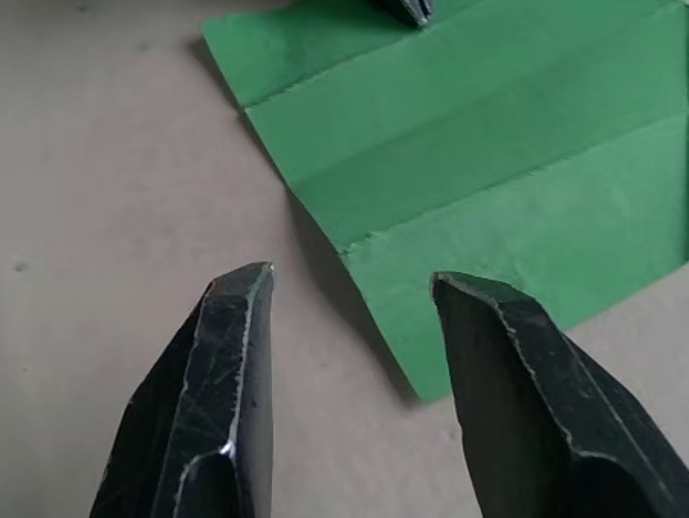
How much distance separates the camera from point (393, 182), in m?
Somewhere near 0.17 metres.
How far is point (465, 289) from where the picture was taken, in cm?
9 centimetres from the camera.
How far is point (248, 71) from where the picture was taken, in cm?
Approximately 19 centimetres.
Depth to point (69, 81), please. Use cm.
That's 20 centimetres.
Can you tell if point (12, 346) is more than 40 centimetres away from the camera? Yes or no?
No
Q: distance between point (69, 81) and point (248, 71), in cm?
About 6 centimetres apart.
